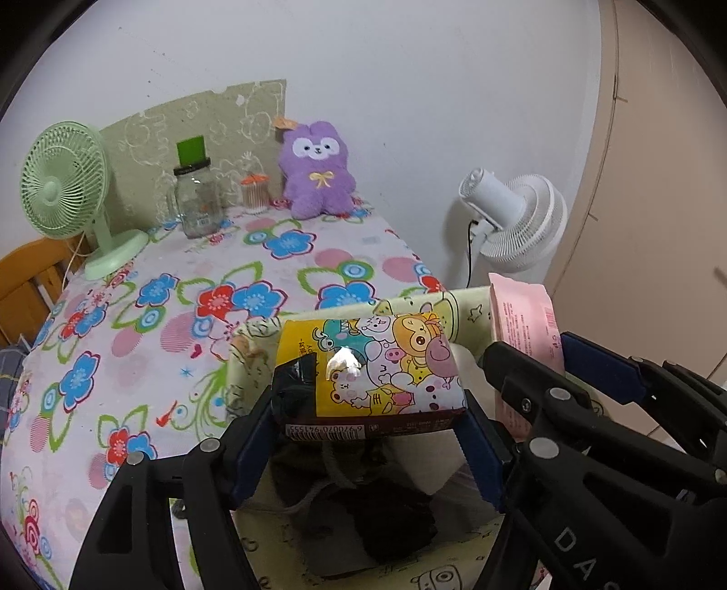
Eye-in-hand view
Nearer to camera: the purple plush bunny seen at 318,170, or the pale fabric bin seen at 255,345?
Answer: pale fabric bin
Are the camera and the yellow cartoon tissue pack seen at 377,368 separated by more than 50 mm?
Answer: Yes.
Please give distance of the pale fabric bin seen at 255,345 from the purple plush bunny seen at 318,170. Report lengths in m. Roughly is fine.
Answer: 0.42
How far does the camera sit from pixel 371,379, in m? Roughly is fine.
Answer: 0.10
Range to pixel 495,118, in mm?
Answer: 576
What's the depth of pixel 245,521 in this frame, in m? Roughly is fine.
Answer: 0.08
